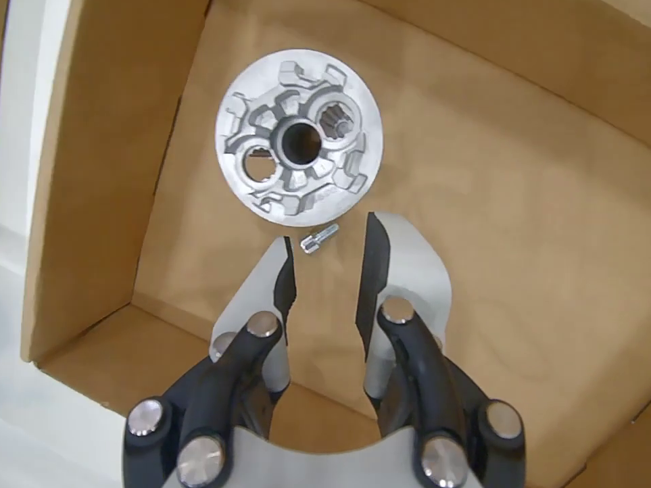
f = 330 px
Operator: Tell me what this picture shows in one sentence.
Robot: A two-fingered gripper reaches into an open box holding a round silver machine part and a small bolt.
Operator: What's the distance to the flat-lying round silver hub disc at (x=299, y=136) from the camera position?
Robot: 10.9cm
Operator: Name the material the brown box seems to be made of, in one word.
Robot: Cardboard
Operator: For a two-finger grasp, how wide is the flat-lying round silver hub disc at (x=299, y=136)?
Robot: 5.7cm
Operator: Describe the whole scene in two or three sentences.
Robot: The view looks down into a brown box with a flat bottom, where a round metal part with several holes lies beside a small silver bolt. The open jaws of a black and gray gripper extend in from the bottom of the picture. A pale surface is visible outside the box on the left.
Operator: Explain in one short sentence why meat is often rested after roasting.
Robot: Resting helps the meat keep more of its juices when it is cut.
